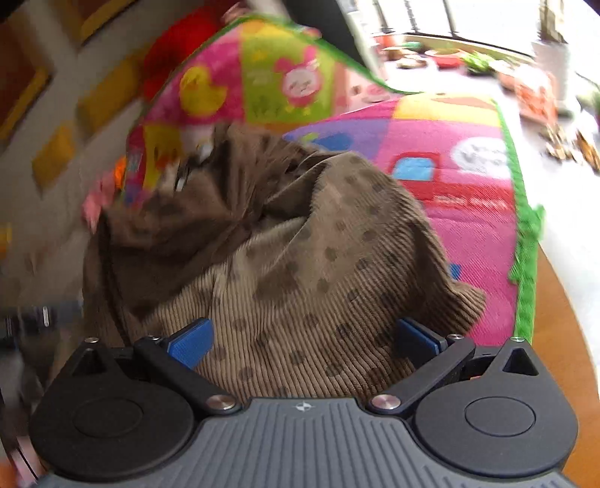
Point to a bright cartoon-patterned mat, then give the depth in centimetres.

(469, 180), 20.5 cm

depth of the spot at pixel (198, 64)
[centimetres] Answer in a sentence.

It's roughly 46.7 cm from the lens.

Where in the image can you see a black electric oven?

The camera can't see the black electric oven from here.

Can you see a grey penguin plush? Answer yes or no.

No

